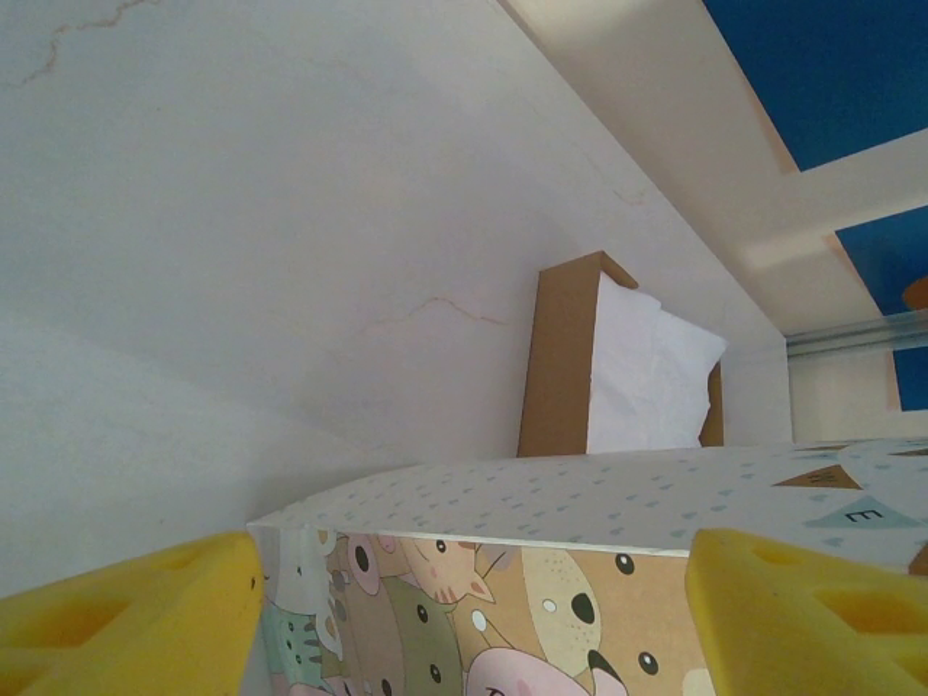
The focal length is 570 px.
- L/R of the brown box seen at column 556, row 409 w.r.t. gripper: right
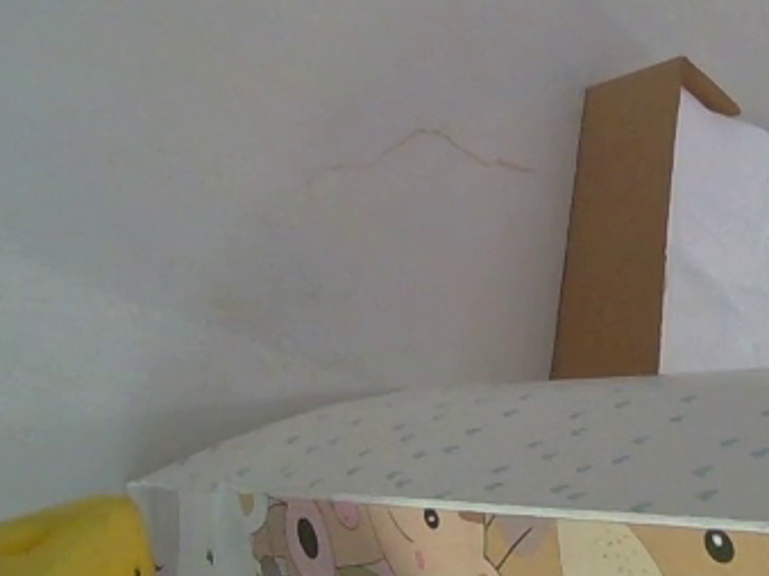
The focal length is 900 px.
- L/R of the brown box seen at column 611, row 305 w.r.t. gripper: right
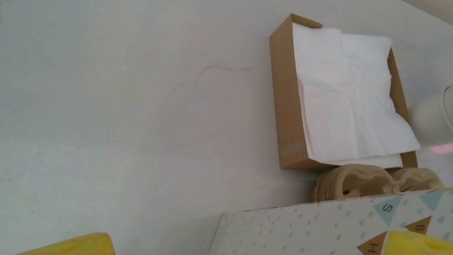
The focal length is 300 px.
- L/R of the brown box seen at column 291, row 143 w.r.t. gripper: right
